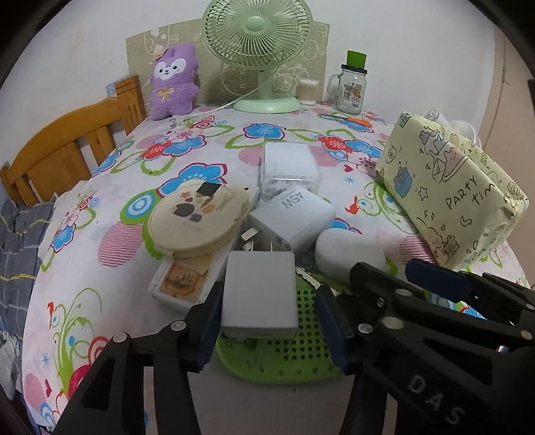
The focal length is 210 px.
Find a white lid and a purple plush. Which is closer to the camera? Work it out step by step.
White lid: at (287, 167), depth ≈ 18.9 cm
Purple plush: at (174, 83), depth ≈ 36.0 cm
Comparison: 18.9 < 36.0
Closer: white lid
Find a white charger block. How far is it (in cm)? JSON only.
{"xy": [259, 294], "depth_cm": 10.1}
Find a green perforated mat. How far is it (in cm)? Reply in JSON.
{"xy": [284, 354], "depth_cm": 10.3}
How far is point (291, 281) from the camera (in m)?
0.106
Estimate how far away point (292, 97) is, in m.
0.452
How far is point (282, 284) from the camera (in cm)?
10.5
